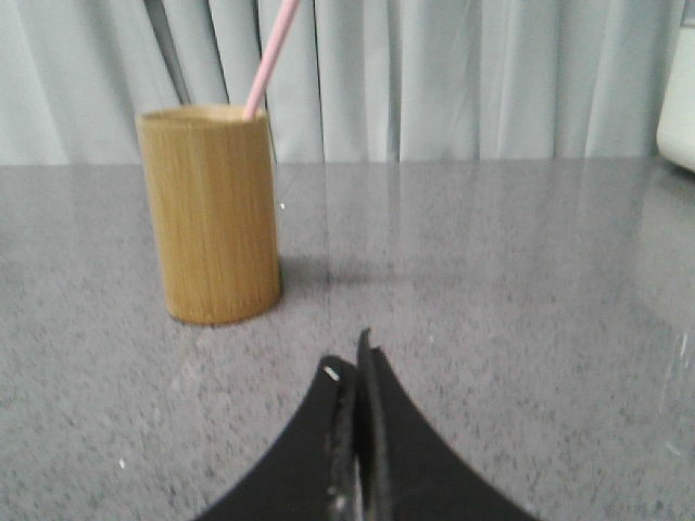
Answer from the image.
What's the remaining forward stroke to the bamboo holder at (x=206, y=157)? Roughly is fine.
21 centimetres from the fingertips.
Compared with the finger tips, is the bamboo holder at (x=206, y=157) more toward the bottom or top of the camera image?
The bamboo holder at (x=206, y=157) is nearer the top of the camera image than the finger tips.
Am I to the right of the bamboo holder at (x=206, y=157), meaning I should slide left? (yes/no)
Yes
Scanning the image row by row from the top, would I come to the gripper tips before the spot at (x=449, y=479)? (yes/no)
Yes.
